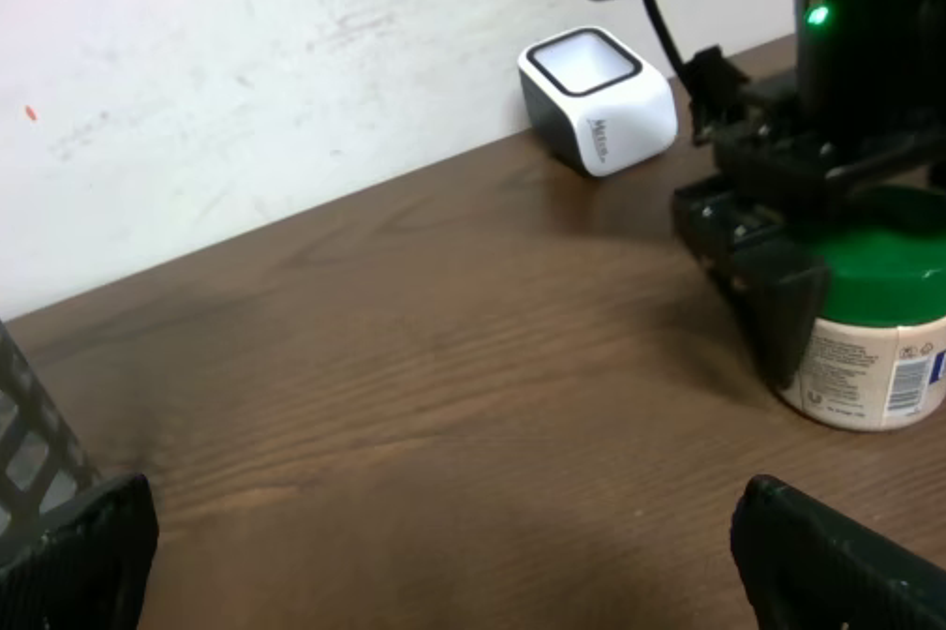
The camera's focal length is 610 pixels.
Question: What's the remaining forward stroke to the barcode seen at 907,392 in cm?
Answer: To be level with the barcode seen at 907,392, the gripper must still advance 12.7cm.

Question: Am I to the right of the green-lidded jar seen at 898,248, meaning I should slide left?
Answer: no

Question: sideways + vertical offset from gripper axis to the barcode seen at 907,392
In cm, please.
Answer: To line the gripper up with the barcode seen at 907,392 in its own frame, it should move 18.7cm to the right and 6.8cm down.

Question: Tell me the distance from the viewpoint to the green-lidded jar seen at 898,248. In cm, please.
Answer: The distance from the camera to the green-lidded jar seen at 898,248 comes out to 21.7cm.

